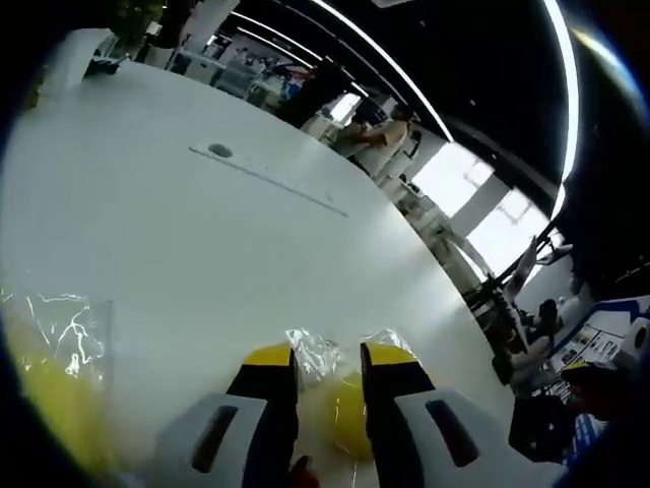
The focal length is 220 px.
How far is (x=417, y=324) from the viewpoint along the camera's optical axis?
280 mm

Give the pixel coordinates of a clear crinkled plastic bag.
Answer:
(310,351)

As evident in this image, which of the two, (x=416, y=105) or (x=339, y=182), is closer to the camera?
(x=339, y=182)

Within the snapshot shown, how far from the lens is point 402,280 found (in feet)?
1.175

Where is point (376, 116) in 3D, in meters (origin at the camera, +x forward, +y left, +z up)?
(3.061, -0.781, 2.115)

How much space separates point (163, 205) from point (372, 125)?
12.208 ft

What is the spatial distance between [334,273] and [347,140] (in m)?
2.079

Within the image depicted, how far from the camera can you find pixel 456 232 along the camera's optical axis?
13.960ft

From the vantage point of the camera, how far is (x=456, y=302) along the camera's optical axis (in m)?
0.499

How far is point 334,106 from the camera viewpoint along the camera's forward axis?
19.202 feet

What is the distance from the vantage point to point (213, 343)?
0.350 feet

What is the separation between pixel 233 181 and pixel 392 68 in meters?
5.493

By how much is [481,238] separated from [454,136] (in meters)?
2.758

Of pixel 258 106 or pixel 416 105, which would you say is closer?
pixel 258 106

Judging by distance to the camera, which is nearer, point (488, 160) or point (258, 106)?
point (258, 106)

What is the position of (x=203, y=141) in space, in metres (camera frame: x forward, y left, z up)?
(0.259, 0.191, 0.155)

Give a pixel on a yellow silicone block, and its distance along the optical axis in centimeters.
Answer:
[345,412], 12.0 centimeters

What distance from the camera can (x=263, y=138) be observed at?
0.437 meters

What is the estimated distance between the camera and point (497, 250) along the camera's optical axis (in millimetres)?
3482
